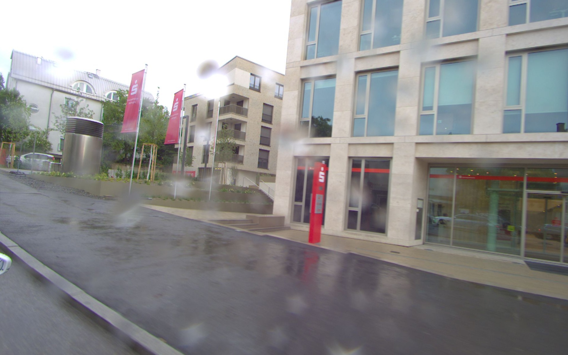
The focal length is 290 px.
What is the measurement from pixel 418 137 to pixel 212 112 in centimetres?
3119

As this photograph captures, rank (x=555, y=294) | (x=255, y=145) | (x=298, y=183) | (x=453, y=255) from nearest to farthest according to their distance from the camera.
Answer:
(x=555, y=294) → (x=453, y=255) → (x=298, y=183) → (x=255, y=145)

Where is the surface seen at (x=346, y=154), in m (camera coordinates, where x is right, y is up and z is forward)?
(2.71, 1.31, 13.01)

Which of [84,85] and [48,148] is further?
[84,85]

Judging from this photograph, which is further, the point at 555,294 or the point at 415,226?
the point at 415,226

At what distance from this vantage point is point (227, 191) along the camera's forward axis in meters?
21.0

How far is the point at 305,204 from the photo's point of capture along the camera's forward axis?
1414cm

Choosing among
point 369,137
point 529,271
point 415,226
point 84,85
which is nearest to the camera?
point 529,271

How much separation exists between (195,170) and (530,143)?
3594 cm

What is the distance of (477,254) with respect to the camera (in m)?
11.1

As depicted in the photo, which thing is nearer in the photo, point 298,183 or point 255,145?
point 298,183

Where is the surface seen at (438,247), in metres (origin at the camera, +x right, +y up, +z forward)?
(6.49, -2.52, 12.36)

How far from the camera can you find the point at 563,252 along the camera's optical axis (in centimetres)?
1043

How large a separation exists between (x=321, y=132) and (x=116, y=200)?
3135 centimetres

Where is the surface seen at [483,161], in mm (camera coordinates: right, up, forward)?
(7667, 901, 11279)

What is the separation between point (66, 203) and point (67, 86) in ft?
146

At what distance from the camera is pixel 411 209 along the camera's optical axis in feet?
37.8

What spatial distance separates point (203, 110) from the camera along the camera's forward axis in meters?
39.6

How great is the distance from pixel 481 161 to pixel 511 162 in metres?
1.02

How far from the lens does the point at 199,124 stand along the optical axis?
3982 cm

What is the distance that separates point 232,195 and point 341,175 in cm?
986

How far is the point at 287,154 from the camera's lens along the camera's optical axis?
14.5 m

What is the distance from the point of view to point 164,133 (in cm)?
1762
